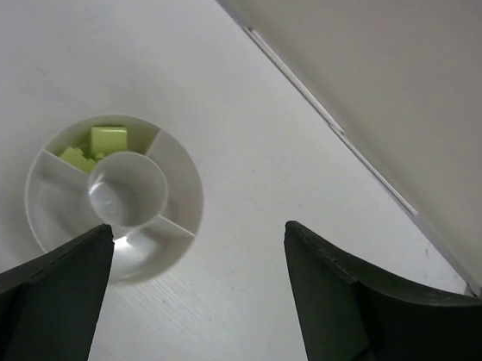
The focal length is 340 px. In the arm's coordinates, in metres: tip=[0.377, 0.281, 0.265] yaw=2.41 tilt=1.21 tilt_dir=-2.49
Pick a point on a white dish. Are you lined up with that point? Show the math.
White dish: at (150, 247)
Spot straight below the gripper: (108, 265)
Error right in the picture ≈ 0.039 m
Error up in the picture ≈ 0.018 m
Picture right, in the arm's axes = (cos(yaw), sin(yaw)) = (cos(2.41), sin(2.41)) = (-0.744, 0.668)
Picture up, in the arm's axes = (-sin(yaw), cos(yaw)) = (-0.668, -0.744)
Move = error right × picture right + error up × picture up = 0.039 × (-0.744, 0.668) + 0.018 × (-0.668, -0.744) = (-0.041, 0.013) m
New position = tip + move = (0.377, 0.281) + (-0.041, 0.013) = (0.336, 0.294) m
Distance to move = √((-0.041)² + 0.013²) = 0.043 m
Lined up (within 0.02 m)? 0.043 ≥ 0.02, so no
